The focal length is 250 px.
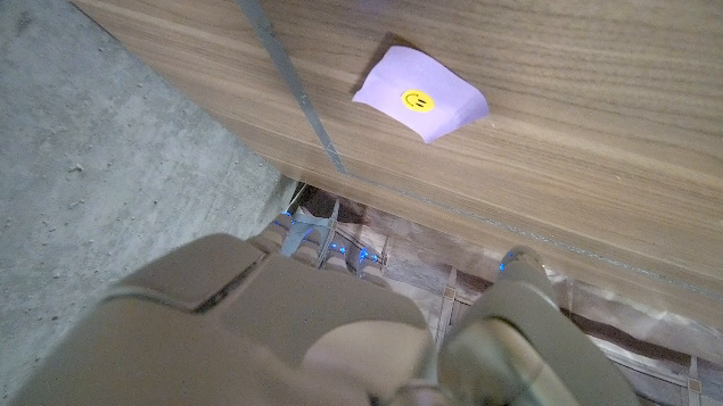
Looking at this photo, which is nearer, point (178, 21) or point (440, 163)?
point (178, 21)

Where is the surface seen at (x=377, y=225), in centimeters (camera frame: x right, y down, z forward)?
(4.5, 5.9, 69.5)

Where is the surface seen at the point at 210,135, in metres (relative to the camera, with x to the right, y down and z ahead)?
(-0.269, -0.110, 0.459)

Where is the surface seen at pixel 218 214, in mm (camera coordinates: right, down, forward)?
(-304, 23, 543)

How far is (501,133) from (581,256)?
358 mm

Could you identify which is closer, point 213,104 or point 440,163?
point 440,163

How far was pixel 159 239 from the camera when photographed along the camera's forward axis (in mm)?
425

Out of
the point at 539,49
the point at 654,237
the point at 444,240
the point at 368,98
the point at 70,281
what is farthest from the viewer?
the point at 444,240

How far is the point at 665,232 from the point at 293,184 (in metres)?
0.733

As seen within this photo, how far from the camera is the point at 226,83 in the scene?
0.930 feet

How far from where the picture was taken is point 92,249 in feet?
1.095

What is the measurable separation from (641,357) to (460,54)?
2.697 ft

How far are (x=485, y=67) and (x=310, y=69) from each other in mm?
127

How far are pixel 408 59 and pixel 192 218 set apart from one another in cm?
48.9

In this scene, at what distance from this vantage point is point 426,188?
36.7cm

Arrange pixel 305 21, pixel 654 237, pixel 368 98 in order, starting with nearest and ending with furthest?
pixel 305 21
pixel 368 98
pixel 654 237

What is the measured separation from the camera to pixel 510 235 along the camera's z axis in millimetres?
447

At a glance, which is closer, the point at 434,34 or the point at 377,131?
the point at 434,34

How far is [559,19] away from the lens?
0.103 meters

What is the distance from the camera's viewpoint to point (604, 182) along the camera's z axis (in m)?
0.194

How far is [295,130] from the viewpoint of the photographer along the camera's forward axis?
342 mm

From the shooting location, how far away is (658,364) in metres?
0.546

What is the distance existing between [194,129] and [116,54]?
5.25 inches
